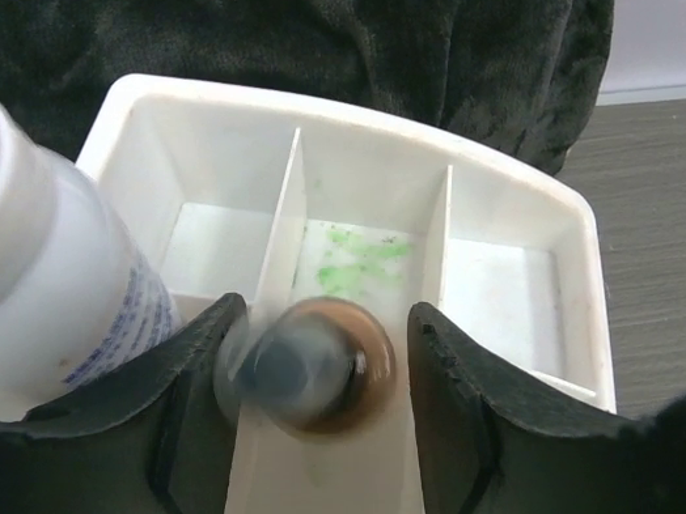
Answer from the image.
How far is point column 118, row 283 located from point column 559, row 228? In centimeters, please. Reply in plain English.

The actual distance between point column 118, row 283 and point column 559, row 228 is close to 16.7 cm.

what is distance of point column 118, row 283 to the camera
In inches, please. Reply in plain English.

The depth of point column 118, row 283 is 3.3 in.

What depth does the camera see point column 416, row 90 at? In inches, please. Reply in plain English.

The range from the camera to point column 416, row 90 is 9.7 in.

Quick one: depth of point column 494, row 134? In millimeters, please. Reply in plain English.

Along the camera's viewing axis, point column 494, row 134 is 307 mm out.

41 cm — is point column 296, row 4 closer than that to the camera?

Yep.

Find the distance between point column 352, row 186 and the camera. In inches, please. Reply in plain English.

Point column 352, row 186 appears at a camera distance of 7.8 in.

